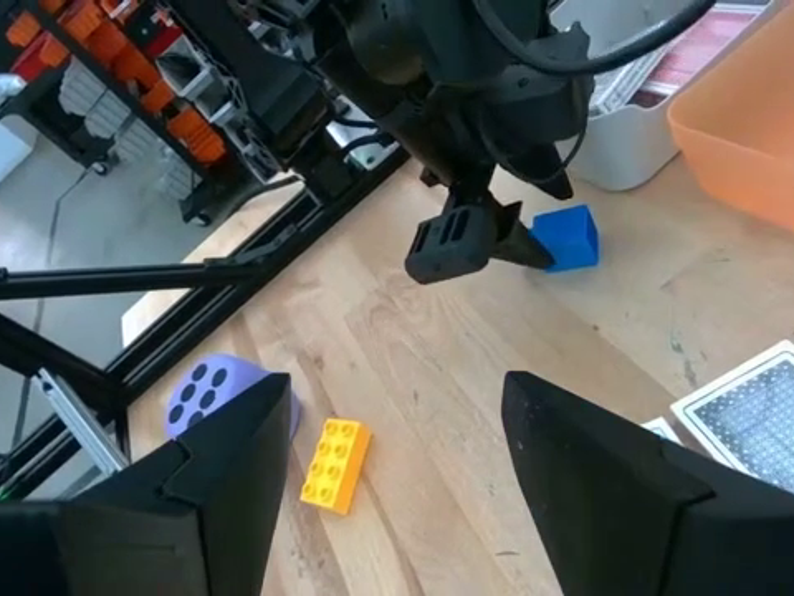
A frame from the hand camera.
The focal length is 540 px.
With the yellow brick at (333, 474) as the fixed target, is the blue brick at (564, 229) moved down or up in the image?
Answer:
Down
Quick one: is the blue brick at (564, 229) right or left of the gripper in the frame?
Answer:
Right
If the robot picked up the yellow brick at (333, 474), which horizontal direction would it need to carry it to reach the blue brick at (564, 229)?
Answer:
Right
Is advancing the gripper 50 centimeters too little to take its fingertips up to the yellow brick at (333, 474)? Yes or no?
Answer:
No
